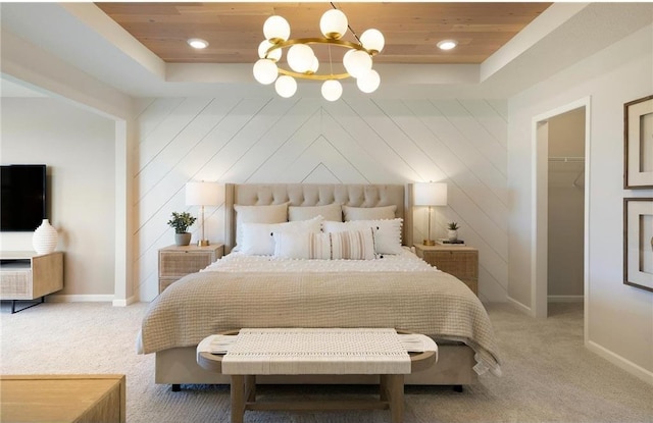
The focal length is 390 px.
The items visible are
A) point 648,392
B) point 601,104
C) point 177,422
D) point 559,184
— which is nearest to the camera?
point 177,422

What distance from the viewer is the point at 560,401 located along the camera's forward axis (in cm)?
225

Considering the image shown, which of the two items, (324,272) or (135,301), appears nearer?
(324,272)

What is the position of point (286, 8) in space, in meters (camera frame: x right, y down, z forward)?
(-0.28, -1.41, 2.69)

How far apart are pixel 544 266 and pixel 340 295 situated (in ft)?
8.91

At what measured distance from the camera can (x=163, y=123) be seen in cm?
445

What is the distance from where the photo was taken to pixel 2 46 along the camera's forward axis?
104 inches

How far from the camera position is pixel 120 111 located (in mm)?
4188

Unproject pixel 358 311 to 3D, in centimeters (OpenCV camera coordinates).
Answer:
(19, 58, 224)

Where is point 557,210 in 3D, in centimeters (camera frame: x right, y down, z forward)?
(266, -1, 445)

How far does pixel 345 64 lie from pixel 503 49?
1917 mm

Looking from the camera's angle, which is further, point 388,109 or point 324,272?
point 388,109

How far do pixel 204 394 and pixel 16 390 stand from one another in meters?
1.17

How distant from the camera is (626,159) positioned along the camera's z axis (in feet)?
8.80

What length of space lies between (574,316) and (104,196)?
527 cm

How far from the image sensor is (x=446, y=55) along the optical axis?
11.9 feet

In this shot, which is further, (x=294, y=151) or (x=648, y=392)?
(x=294, y=151)

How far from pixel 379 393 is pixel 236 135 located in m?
3.20

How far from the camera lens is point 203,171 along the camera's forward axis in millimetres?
4453

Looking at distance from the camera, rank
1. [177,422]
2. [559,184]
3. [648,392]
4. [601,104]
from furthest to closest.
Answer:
[559,184]
[601,104]
[648,392]
[177,422]

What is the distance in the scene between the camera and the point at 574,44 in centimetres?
285

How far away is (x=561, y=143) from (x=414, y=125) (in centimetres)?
167

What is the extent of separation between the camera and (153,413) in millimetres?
2096
